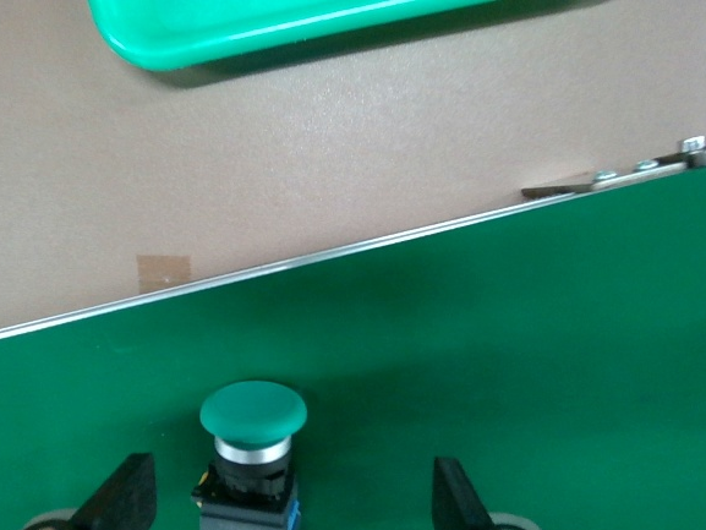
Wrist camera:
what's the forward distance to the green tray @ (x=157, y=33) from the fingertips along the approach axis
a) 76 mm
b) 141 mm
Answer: a
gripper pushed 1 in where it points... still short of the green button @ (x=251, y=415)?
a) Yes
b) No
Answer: b
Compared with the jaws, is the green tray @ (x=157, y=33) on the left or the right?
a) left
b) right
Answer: a
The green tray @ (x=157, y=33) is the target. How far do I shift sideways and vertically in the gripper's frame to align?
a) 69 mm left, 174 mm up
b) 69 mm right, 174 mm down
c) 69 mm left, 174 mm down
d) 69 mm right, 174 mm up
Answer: a
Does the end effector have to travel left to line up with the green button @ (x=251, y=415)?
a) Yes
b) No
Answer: a
